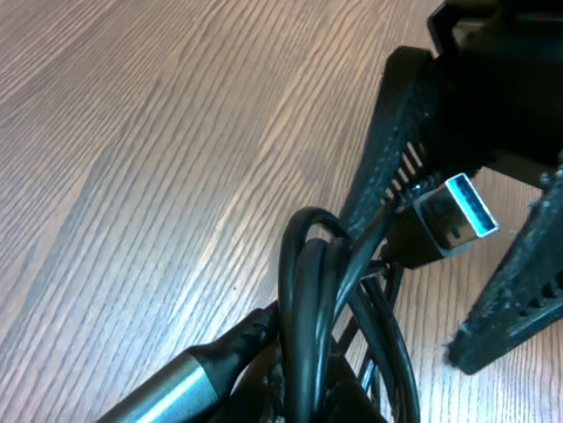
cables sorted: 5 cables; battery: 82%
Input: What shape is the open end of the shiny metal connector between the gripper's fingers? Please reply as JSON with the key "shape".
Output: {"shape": "rectangular"}
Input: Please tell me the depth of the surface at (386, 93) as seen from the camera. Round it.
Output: about 14 centimetres
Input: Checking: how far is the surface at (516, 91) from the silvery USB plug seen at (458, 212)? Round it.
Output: about 4 centimetres
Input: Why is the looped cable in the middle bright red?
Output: The looped cable isn't red; it's black.
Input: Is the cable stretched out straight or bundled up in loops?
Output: The cable is bundled up in loops.
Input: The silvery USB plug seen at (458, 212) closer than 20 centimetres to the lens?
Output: yes
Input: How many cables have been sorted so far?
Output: So far, 5 cables have been sorted.
